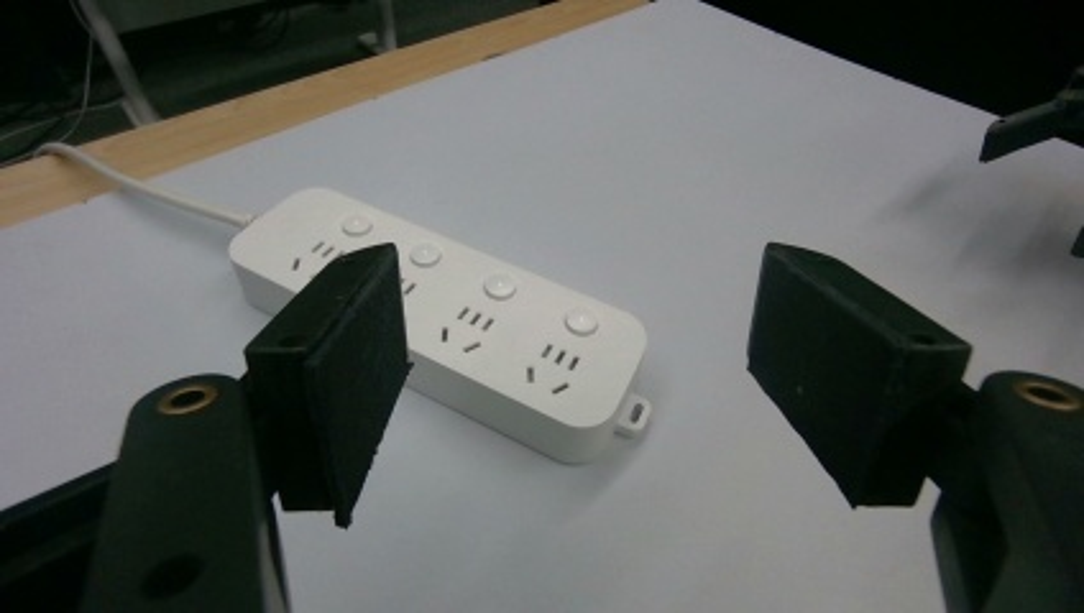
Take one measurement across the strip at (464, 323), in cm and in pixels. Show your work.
True size ≈ 21.5 cm
Opposite edges: (258, 220), (647, 414)
Size in pixels = sqrt((647 - 258)^2 + (414 - 220)^2) = 435 px
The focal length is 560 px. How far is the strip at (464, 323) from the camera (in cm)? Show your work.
Distance from the camera = focal length * true size / size in pixels = 560 * 21.5 / 435 = 27.7 cm
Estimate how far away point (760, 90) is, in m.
0.483
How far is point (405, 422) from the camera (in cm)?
25.0
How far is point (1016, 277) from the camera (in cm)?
34.3
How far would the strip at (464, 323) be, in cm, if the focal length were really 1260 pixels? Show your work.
Distance from the camera = focal length * true size / size in pixels = 1260 * 21.5 / 435 = 62.3 cm
